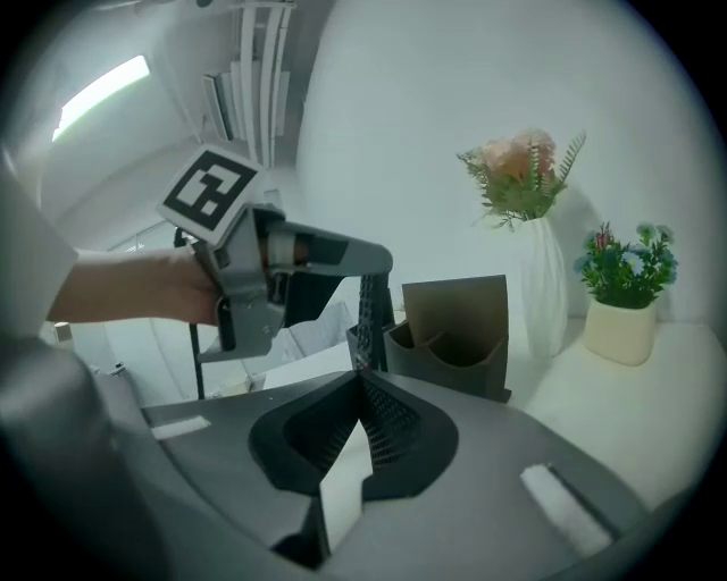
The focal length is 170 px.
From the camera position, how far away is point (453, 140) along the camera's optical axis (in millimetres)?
341

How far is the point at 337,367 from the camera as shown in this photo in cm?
38.4

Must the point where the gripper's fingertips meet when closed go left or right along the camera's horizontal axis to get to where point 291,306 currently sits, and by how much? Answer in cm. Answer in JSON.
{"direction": "left", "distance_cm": 6.3}

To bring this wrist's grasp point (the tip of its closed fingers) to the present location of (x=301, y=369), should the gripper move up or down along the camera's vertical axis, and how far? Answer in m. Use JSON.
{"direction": "down", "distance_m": 0.162}

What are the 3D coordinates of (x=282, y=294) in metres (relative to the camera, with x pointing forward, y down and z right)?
(0.145, 0.006, -0.072)

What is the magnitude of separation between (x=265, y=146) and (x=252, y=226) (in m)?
2.52

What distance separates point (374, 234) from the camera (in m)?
0.84

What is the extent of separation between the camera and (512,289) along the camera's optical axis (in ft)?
1.12

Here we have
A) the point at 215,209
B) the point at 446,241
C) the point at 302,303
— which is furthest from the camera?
the point at 446,241

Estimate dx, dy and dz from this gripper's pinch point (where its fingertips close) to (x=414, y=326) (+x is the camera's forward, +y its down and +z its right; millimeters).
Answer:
(158, 8, 89)

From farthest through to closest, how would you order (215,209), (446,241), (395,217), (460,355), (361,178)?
(361,178), (395,217), (446,241), (460,355), (215,209)

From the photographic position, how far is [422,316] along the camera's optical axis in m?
0.24

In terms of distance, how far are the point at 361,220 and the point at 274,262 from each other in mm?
873

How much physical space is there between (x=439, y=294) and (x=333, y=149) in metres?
1.21

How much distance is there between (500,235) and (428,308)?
0.30 meters

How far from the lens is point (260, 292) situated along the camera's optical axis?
10.4cm

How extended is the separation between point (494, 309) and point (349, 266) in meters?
0.15

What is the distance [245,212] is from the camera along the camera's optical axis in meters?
0.09

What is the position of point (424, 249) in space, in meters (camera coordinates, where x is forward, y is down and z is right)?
(0.580, -0.137, 0.217)

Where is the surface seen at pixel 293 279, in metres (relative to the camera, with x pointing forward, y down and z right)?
(0.145, -0.007, -0.061)

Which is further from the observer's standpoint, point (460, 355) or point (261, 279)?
point (460, 355)

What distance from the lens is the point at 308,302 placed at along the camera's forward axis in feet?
0.55

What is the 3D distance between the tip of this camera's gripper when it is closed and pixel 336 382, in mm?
19

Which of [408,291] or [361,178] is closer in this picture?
[408,291]

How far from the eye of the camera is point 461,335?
0.616ft

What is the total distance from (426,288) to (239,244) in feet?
0.72

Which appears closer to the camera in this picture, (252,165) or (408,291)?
(252,165)
